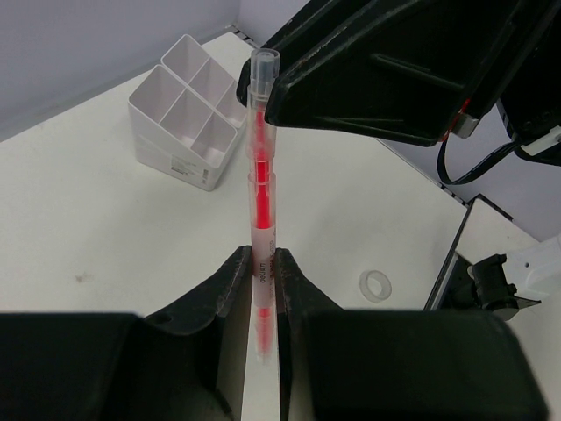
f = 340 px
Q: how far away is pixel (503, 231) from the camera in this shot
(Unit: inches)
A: approximately 29.4 inches
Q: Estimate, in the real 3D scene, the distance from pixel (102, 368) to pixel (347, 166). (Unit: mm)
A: approximately 712 millimetres
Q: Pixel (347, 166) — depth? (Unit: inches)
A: approximately 28.1 inches
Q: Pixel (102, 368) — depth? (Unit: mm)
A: approximately 31 millimetres
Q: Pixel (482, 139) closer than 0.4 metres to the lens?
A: no
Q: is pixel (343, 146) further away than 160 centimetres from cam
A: no
